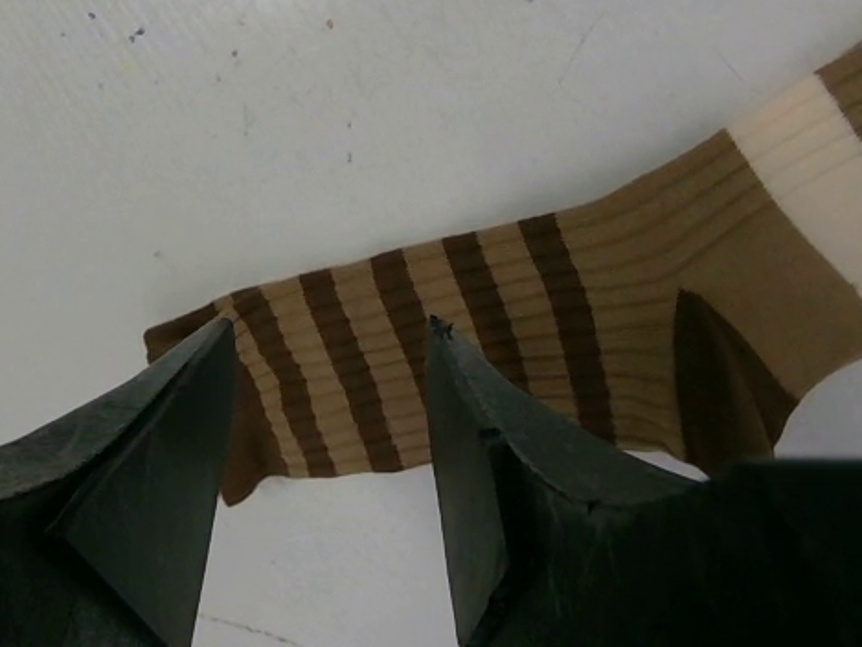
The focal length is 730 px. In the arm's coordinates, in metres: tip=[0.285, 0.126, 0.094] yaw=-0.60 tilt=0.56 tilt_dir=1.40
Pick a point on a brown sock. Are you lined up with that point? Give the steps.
Brown sock: at (671, 311)
Where the gripper would land: (406, 211)
Offset right in the image ≈ 0.079 m
Offset up in the image ≈ -0.021 m
Image right, in the arm's axes = (cos(yaw), sin(yaw)) = (cos(-0.60), sin(-0.60)) = (0.825, -0.565)
Image up, in the arm's axes = (-sin(yaw), cos(yaw)) = (0.565, 0.825)
Move = offset right · image right + offset up · image up = 0.079 · (0.825, -0.565) + (-0.021) · (0.565, 0.825) = (0.053, -0.062) m
New position = tip + move = (0.285, 0.126) + (0.053, -0.062) = (0.338, 0.064) m
Distance to move = √(0.053² + (-0.062)²) = 0.082 m
Lined up (within 0.02 m)? 0.082 ≥ 0.02, so no
